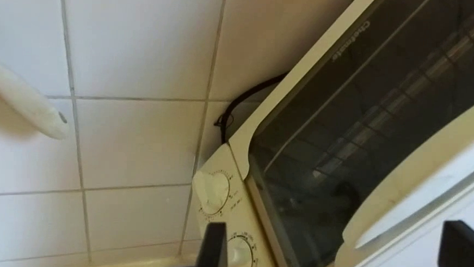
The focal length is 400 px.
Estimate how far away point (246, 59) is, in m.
0.35
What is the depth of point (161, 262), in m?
0.57
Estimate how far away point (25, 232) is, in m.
0.44
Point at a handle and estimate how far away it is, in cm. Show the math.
Location: (11, 89)
Edges: (8, 104), (26, 83)
Size in the image = sqrt((26 - 8)^2 + (104 - 83)^2) = 28 px
Physical size ≈ 1.8 cm
Distance from the camera = focal length * physical size / size in the image = 400 * 1.8 / 28 = 25.7 cm
